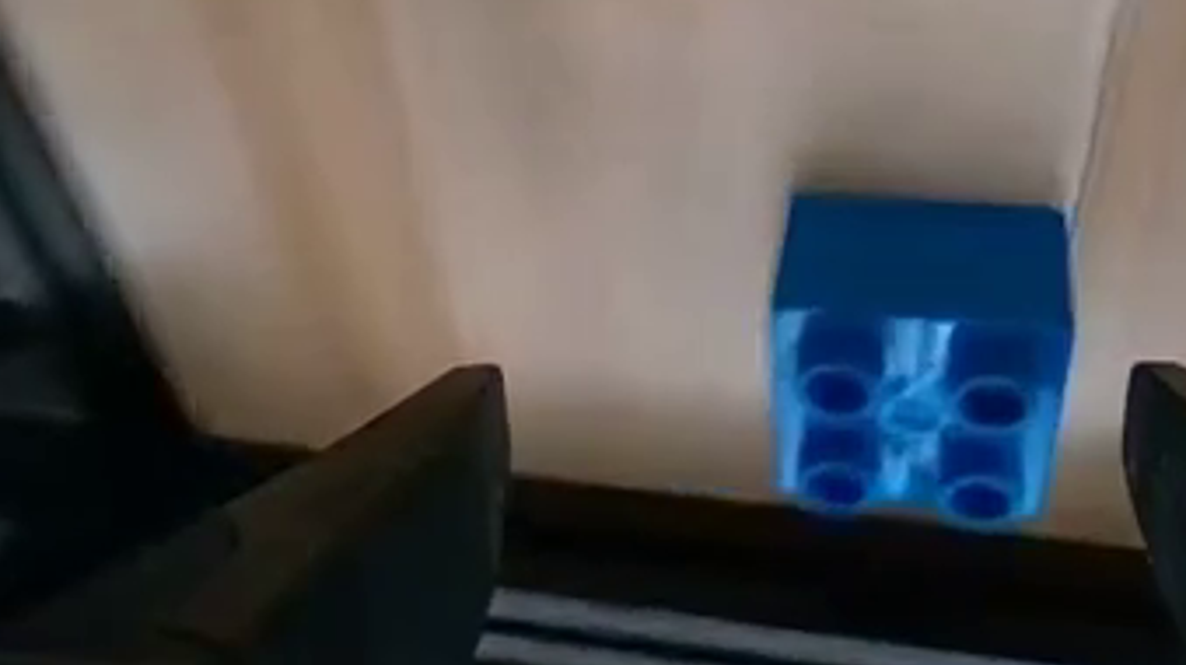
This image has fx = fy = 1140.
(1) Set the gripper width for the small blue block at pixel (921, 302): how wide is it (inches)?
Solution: 1.2in
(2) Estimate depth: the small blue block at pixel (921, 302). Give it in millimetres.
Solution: 119mm
